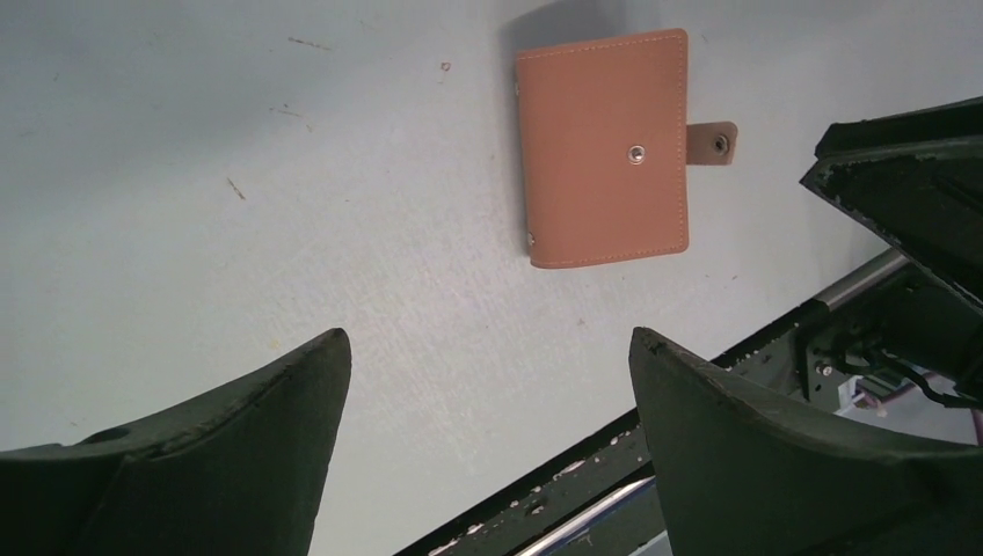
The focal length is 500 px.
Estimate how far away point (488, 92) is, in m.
0.233
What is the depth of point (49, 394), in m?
0.210
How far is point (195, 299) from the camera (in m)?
0.218
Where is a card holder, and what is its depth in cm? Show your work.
Pixel: (609, 141)
Edge pixels: (611, 39), (642, 256)
Span in the image = √((642 - 611)² + (256 - 39)²) = 219 px
Physical span ≈ 10.1 cm
Distance = focal length · physical span / span in the image = 500 · 10.1 / 219 = 23.1 cm
